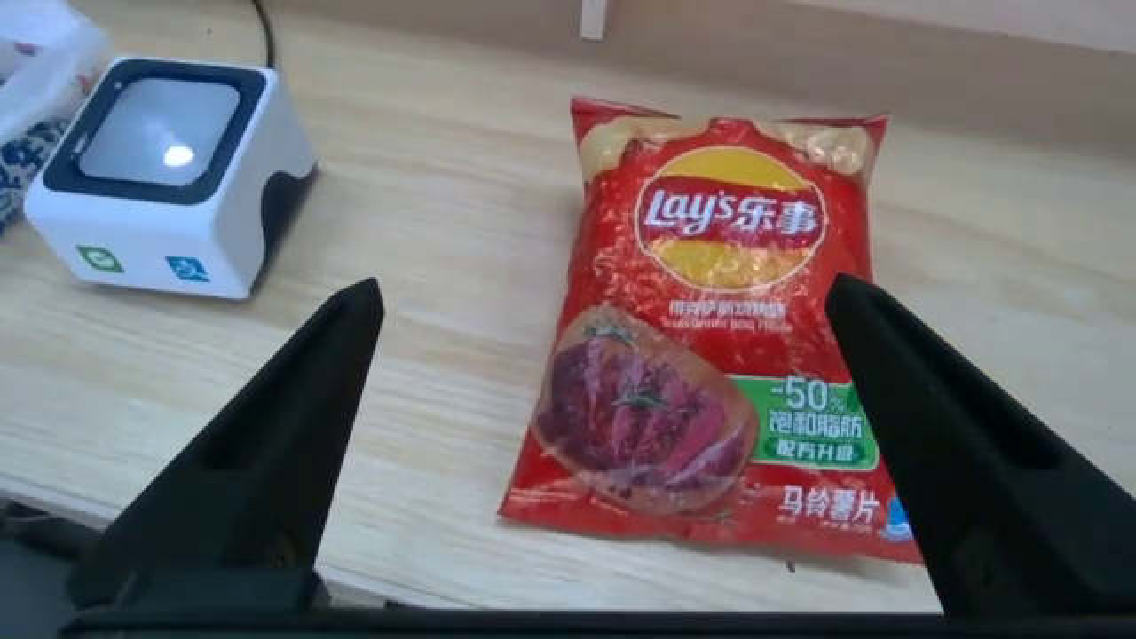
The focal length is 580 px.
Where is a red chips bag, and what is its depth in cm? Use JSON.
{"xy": [700, 442], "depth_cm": 24.2}
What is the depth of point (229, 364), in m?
0.308
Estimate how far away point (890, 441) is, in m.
0.097
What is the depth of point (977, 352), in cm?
33.0
